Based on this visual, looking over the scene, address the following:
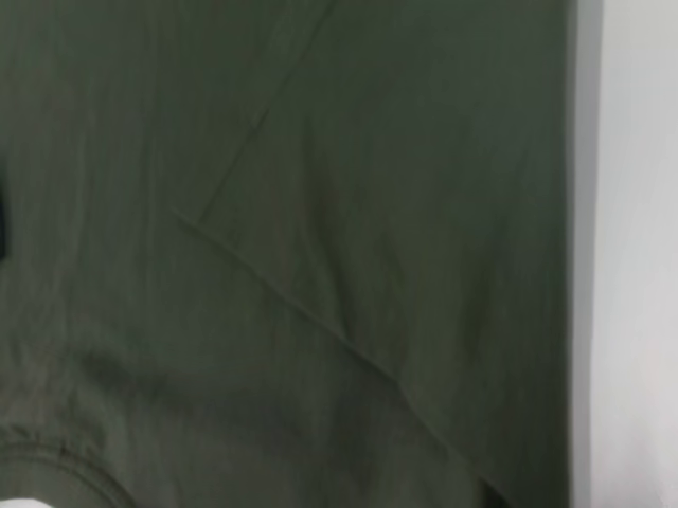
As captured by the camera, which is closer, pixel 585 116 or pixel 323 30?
pixel 585 116

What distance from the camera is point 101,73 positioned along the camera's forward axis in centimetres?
35.6

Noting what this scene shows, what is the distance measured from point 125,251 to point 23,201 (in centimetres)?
9.8

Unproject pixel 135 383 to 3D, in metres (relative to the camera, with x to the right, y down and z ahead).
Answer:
(-0.097, 0.059, 0.298)

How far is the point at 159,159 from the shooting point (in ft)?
1.038

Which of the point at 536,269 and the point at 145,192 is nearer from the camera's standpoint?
the point at 536,269

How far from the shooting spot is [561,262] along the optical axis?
210 millimetres

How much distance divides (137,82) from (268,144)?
10.2 cm

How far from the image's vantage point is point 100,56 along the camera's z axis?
0.359 meters

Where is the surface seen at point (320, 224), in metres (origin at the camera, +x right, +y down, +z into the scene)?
(-0.010, -0.012, 0.259)

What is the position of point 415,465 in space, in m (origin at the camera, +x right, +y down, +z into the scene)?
(0.024, 0.073, 0.224)

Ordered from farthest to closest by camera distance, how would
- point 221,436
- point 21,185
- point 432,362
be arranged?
point 21,185 > point 221,436 > point 432,362

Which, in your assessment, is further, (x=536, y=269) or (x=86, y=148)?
(x=86, y=148)

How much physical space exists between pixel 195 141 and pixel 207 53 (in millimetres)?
44

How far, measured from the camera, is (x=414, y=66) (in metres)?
0.250

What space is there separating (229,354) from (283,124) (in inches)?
4.01

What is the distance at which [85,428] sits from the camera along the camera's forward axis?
310 millimetres

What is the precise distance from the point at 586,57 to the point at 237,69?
156 millimetres

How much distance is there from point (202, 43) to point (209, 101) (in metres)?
0.032

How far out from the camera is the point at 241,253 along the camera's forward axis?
0.912 ft

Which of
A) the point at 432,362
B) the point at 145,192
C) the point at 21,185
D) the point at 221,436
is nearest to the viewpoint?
the point at 432,362

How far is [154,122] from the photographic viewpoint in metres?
0.323

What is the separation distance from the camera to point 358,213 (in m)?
0.252
